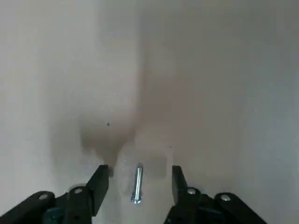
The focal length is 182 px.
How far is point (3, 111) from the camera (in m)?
0.153
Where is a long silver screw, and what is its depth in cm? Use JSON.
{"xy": [136, 184], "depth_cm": 16.7}
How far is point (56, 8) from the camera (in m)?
0.138
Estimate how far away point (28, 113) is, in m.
0.154
